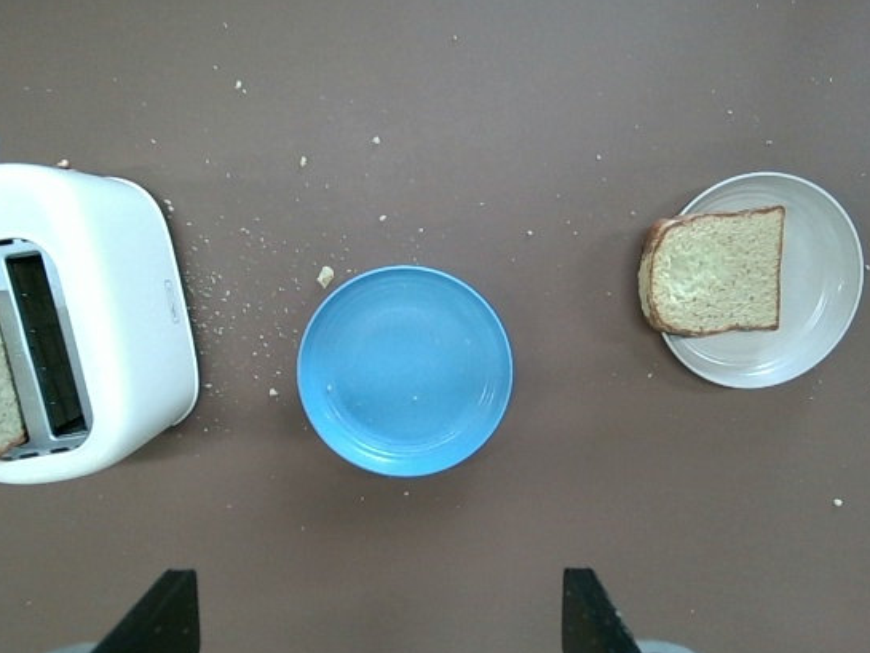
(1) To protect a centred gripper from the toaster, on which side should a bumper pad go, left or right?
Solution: Left.
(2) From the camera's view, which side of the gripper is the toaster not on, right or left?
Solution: Right.
